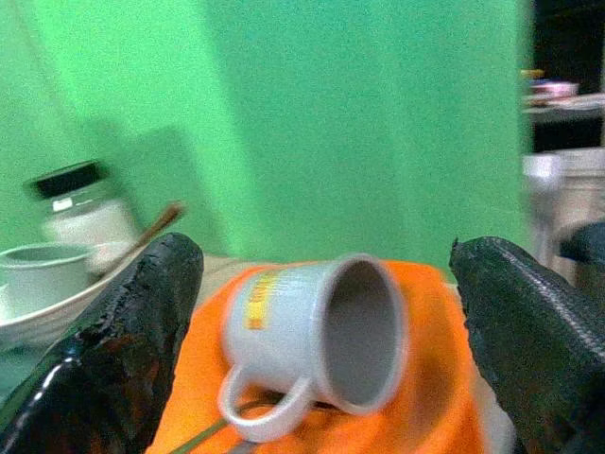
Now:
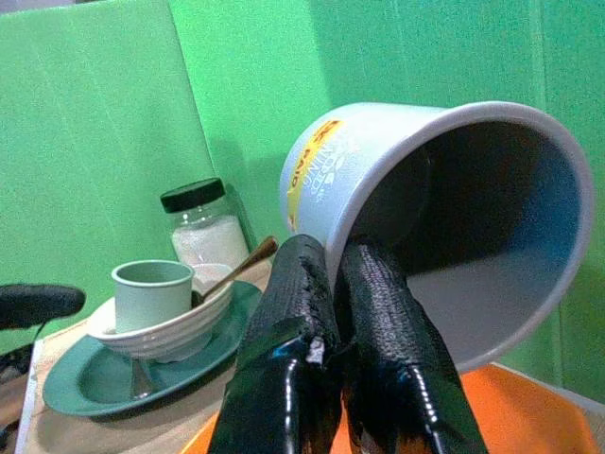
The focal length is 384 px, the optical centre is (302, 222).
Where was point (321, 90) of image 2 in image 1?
[210, 56]
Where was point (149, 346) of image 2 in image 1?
[62, 324]
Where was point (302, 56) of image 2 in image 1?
[187, 24]
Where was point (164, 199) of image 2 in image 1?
[32, 184]
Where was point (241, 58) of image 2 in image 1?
[113, 26]
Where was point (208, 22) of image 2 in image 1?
out of view
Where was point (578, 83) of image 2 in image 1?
[417, 42]
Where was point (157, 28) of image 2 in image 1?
out of view
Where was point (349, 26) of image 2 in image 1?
out of view
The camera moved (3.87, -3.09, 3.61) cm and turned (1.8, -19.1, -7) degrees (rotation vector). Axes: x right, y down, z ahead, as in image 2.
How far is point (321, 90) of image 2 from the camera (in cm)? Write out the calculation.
In image 1: (210, 56)
Lens distortion: small
Without the rotation = (210, 56) rotated by (-1.8, 19.1, 7) degrees = (359, 71)
Parallax in x = 359 - 321 = 38 px
Pixels from centre = 359 - 302 = 57 px
Depth = (focal length × move right - pixels from centre × move ahead) / parallax = (384 × 3.87 - 57 × 3.61) / 38 = (1486.08 - 205.77) / 38 = 1280.31 / 38 = 33.7 cm
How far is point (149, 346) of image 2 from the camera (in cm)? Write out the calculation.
In image 1: (62, 324)
Lens distortion: small
Without the rotation = (62, 324) rotated by (-1.8, 19.1, 7) degrees = (203, 303)
Parallax in x = 203 - 149 = 54 px
Pixels from centre = 203 - 302 = -99 px
Depth = (focal length × move right - pixels from centre × move ahead) / parallax = (384 × 3.87 - (-99) × 3.61) / 54 = (1486.08 - (-357.39)) / 54 = 1843.47 / 54 = 34.1 cm
